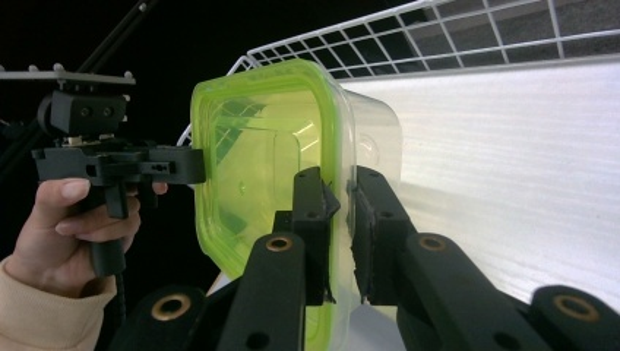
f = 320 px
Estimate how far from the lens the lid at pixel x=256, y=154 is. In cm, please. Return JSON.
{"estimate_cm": 19.9}
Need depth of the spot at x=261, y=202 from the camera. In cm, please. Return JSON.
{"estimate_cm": 20.4}
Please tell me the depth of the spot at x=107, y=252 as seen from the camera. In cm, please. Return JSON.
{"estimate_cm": 26.1}
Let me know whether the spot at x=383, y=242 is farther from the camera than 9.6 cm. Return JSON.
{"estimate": false}
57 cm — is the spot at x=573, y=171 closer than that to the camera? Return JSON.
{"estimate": true}
